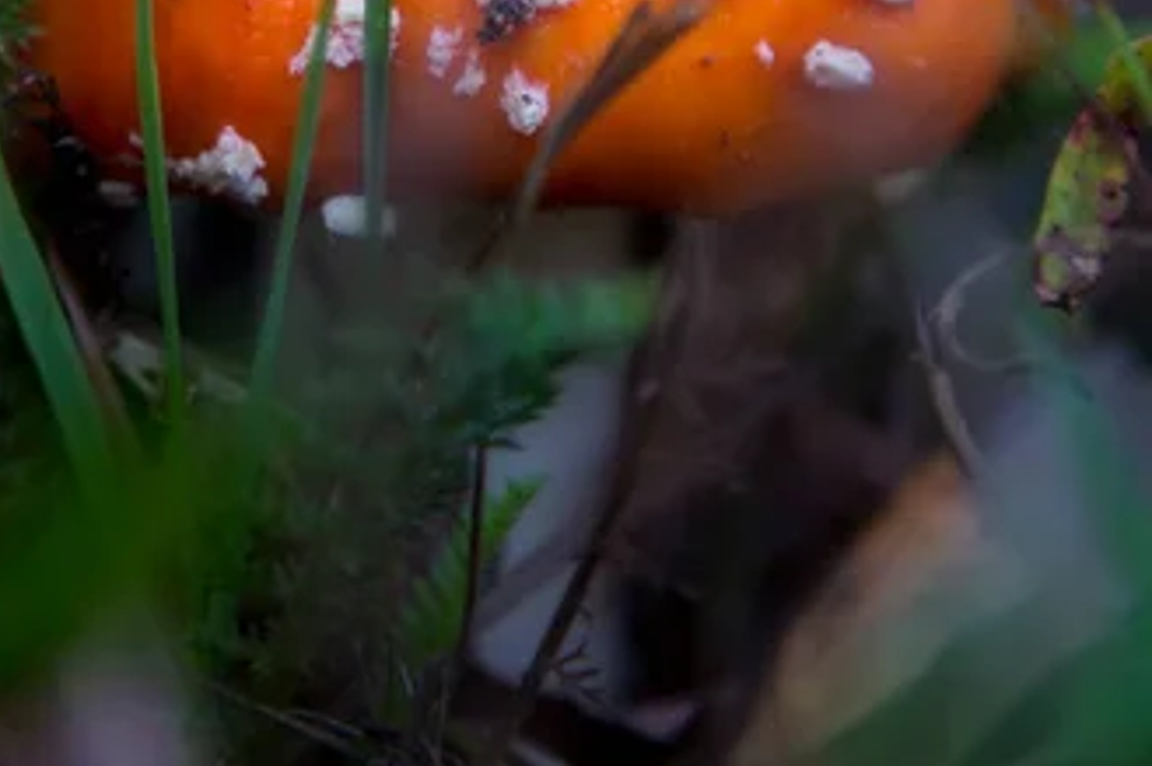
Checking: how far is the twig located at (611, 498) from the surface at (691, 243)? Reply in plain English. It comes to 3.7 cm.
Is the surface at (393, 487) nearer to the point the photo was taken from than the surface at (656, 645)? yes
Between the surface at (915, 12) and the surface at (393, 487), what's the distance? Reply in plain English. Around 5.2 cm, point to point.
For this image, determine the depth of the twig located at (611, 498). Reply in plain English. Estimated at 22.5 cm.
In this picture, how far from the camera is the surface at (915, 12)? Reply in plain English. The camera is 22.9 cm from the surface at (915, 12).
what depth is the surface at (691, 243) at
Reply in plain English. Close to 25.8 cm.
